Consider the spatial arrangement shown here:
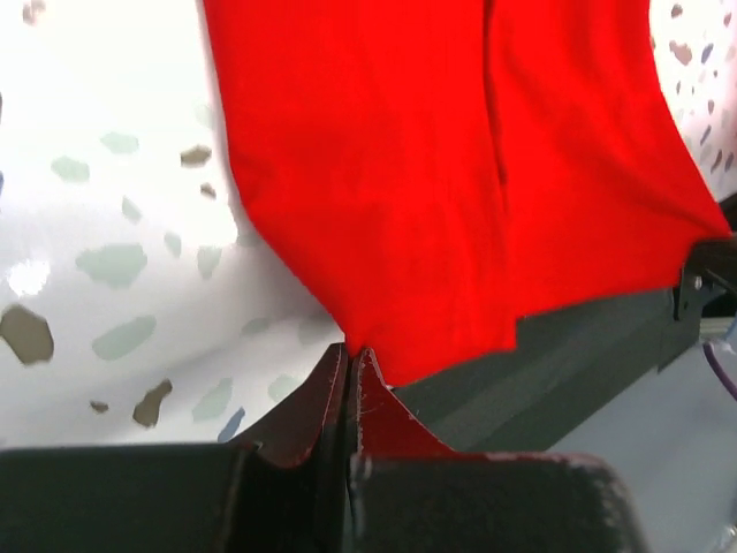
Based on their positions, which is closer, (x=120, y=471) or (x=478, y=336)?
(x=120, y=471)

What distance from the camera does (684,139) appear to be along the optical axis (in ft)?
1.040

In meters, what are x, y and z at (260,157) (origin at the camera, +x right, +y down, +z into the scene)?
(-0.042, -0.044, 0.162)

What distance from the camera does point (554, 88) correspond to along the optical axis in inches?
8.54

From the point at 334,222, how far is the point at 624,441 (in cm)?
34.6

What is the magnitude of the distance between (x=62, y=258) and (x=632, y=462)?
0.455 meters

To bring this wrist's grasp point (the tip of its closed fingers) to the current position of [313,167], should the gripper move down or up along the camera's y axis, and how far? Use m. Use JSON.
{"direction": "up", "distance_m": 0.068}

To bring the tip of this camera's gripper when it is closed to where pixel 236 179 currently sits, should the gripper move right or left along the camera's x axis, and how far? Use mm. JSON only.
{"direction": "left", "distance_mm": 42}

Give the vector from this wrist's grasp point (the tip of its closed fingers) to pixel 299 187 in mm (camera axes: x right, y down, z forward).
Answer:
(-21, -60, 23)

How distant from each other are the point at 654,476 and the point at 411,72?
1.489 ft

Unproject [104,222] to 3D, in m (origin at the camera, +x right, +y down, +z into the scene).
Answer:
(-0.087, -0.018, 0.142)

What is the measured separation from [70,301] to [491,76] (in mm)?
193

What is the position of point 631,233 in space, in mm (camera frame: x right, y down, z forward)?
(133, -24, 232)

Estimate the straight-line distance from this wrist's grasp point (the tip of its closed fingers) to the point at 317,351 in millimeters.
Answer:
53

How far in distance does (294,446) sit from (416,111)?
0.156 m

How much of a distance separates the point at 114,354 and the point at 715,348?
0.503m

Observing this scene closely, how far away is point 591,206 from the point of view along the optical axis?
0.756 ft

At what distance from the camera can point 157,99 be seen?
141 millimetres

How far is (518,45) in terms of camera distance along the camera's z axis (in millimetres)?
208

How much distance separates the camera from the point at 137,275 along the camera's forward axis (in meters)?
0.152

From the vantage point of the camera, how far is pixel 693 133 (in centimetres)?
32.1

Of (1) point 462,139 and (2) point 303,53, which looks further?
(1) point 462,139

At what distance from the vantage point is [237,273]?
170 millimetres

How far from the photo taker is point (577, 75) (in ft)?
0.726

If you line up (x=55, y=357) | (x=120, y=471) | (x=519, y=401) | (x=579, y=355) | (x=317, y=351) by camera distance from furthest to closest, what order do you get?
(x=579, y=355) → (x=519, y=401) → (x=317, y=351) → (x=55, y=357) → (x=120, y=471)

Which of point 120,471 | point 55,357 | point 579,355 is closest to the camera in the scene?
point 120,471

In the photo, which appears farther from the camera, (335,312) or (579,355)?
(579,355)
